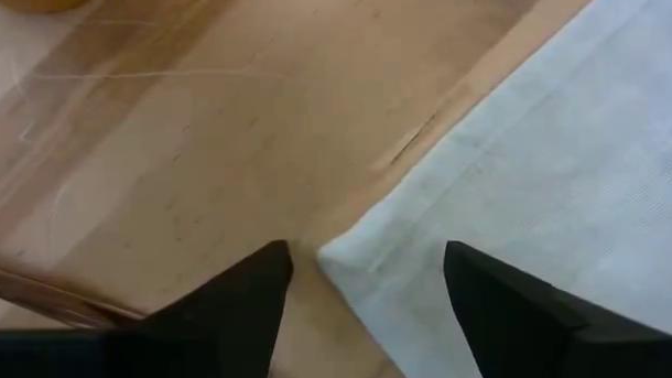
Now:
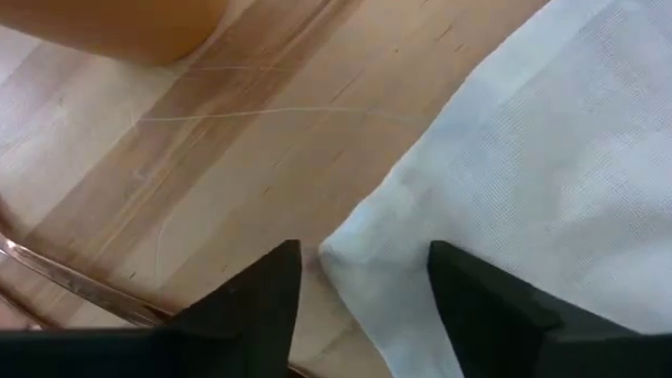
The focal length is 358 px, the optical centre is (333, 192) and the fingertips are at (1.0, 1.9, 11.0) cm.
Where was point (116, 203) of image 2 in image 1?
out of view
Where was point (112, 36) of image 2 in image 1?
out of view
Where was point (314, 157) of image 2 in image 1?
[229, 123]
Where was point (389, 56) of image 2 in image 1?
[307, 18]
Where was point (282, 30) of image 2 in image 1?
out of view
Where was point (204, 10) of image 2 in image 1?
out of view
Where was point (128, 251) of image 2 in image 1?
[13, 227]
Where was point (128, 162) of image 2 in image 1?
[11, 124]
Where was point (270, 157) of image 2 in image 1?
[180, 122]
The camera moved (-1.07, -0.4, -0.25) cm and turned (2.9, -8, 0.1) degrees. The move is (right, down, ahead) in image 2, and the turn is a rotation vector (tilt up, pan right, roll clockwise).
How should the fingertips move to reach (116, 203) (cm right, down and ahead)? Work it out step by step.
Match in image 1: out of view, so can't triangulate
Estimated depth ≈ 12.2 cm
Right of the camera = (x - centre x) * depth / focal length = (116 - 333) * 12.2 / 358 = -7.4 cm
Down from the camera = (y - centre y) * depth / focal length = (203 - 192) * 12.2 / 358 = 0.4 cm
From the fingertips = (right, down, depth) - fingertips = (-7.4, 0.4, 12.2) - (1.0, 1.9, 11.0) = (-8.4, -1.5, 1.2) cm
Between the fingers? no
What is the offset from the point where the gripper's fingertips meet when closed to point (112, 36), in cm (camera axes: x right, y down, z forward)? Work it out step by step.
Match in image 1: out of view, so can't triangulate
Estimated depth ≈ 9.3 cm
Right of the camera = (x - centre x) * depth / focal length = (112 - 333) * 9.3 / 358 = -5.7 cm
Down from the camera = (y - centre y) * depth / focal length = (36 - 192) * 9.3 / 358 = -4.1 cm
From the fingertips = (right, down, depth) - fingertips = (-5.7, -4.1, 9.3) - (1.0, 1.9, 11.0) = (-6.7, -6.0, -1.7) cm
Between the fingers? no
